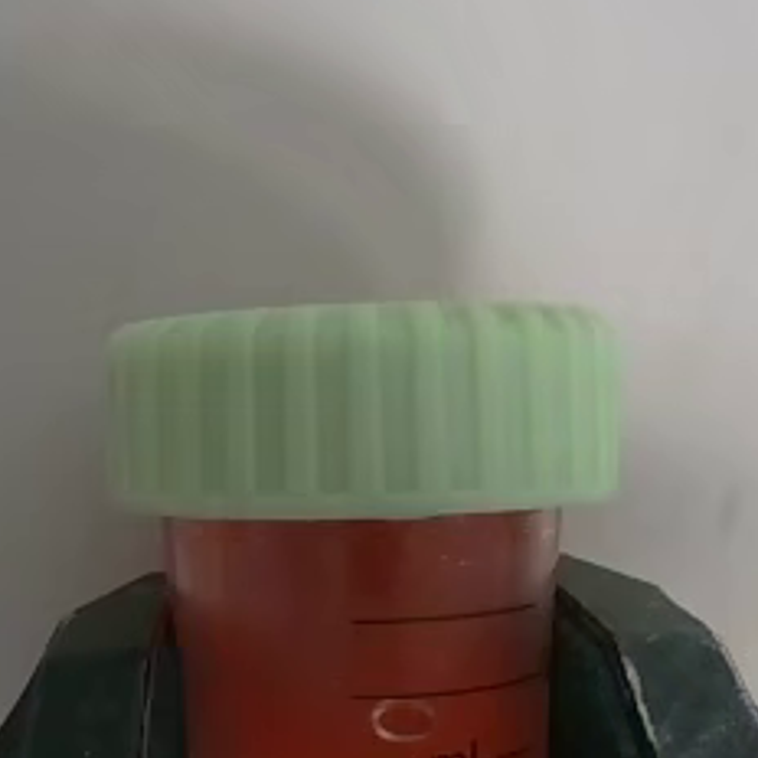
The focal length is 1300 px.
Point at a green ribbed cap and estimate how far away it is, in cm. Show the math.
Location: (305, 410)
Edges: (117, 417), (617, 405)
Size in pixels = sqrt((617 - 117)**2 + (417 - 405)**2) = 500 px
Actual size ~ 3.2 cm
Distance = focal length * actual size / size in pixels = 1300 * 3.2 / 500 = 8.3 cm
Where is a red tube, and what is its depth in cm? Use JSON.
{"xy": [364, 655], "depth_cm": 7.9}
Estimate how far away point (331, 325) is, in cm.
7.6
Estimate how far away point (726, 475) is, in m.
0.105
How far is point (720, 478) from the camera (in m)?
0.105
